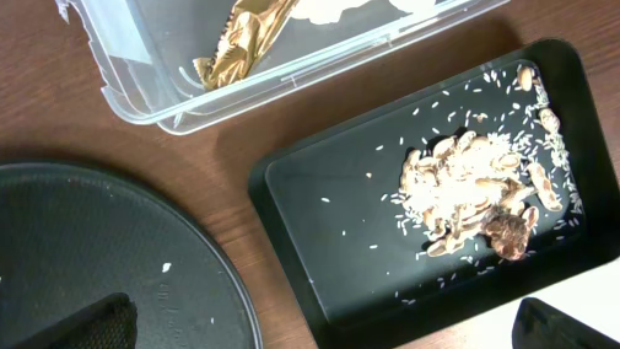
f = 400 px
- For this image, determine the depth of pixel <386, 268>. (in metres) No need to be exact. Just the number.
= 0.35
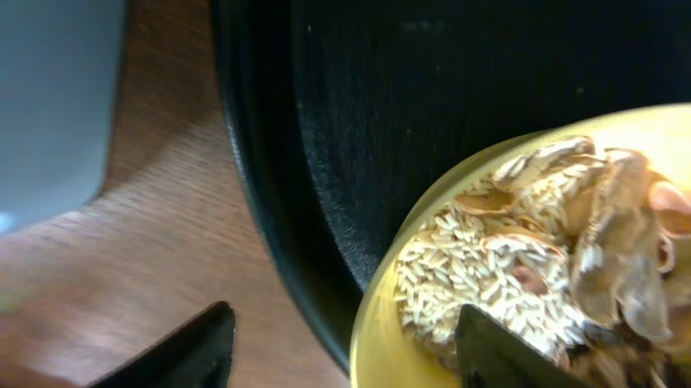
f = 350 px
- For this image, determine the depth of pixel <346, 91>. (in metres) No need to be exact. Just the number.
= 0.11
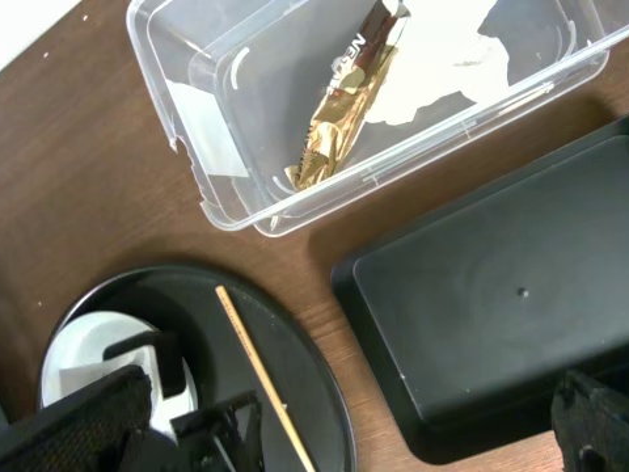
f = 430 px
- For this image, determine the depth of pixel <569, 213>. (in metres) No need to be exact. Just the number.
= 0.32
